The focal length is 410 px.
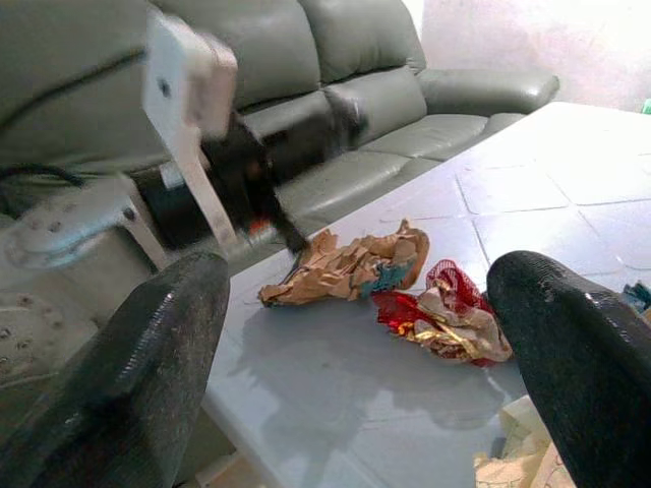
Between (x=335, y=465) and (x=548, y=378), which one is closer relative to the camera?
(x=548, y=378)

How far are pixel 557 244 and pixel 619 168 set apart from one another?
237 millimetres

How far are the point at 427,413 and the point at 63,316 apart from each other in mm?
205

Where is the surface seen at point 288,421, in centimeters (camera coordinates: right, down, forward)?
(-2.2, 11.1, 24.4)

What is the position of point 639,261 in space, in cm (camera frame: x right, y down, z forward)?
(28.0, 2.2, 36.1)

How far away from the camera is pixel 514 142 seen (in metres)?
0.630

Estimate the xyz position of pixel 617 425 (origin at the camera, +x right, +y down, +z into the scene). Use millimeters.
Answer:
(44, 28, 60)

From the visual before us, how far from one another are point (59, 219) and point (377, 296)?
19.5 centimetres

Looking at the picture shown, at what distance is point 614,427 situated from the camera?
0.200 feet

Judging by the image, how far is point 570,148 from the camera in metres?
0.599

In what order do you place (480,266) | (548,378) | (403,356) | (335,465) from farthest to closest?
(480,266), (403,356), (335,465), (548,378)

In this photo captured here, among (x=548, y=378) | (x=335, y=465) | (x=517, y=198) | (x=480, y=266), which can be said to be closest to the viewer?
(x=548, y=378)

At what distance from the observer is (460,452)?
0.221m

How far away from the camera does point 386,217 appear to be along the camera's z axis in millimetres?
452

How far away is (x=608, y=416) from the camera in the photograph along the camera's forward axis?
0.204 feet

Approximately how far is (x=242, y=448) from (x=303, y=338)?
88mm

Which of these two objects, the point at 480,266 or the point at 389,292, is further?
the point at 480,266

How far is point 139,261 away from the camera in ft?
0.687

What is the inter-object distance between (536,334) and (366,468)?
0.571 feet

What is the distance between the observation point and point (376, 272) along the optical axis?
298 mm

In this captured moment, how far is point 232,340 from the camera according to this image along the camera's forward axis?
30.2 centimetres

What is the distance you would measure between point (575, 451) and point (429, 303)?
193 millimetres

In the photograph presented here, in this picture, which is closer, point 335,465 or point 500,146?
point 335,465
